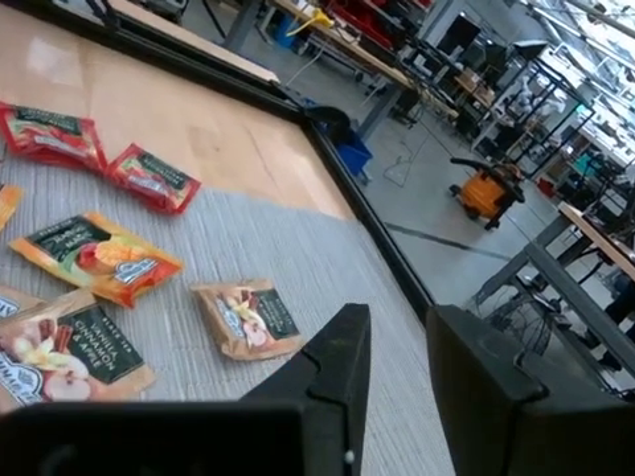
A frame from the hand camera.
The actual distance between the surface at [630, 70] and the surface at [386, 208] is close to three hundred thirty-nine centimetres.
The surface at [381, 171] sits three hundred forty-two centimetres from the camera.
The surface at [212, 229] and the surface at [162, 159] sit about nine centimetres from each other.
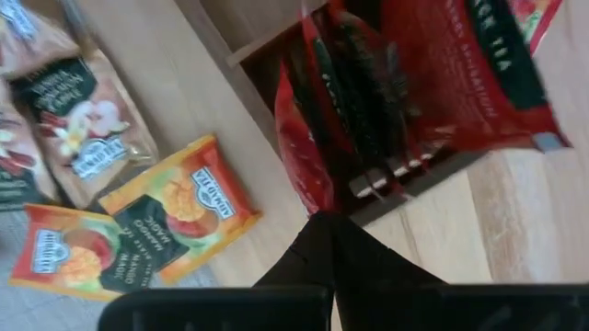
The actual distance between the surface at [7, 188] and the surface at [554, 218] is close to thirty-five centimetres.
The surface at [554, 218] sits twenty centimetres from the camera.
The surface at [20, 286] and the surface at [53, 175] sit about nine centimetres from each other.
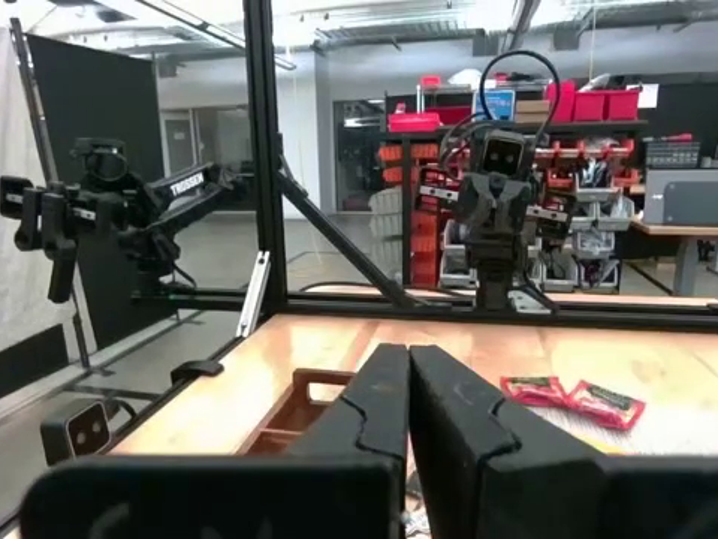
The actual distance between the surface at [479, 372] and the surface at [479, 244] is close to twenty-two centimetres.
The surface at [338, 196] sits five hundred eleven centimetres from the camera.
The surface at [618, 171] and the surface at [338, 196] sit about three hundred thirty centimetres from each other.
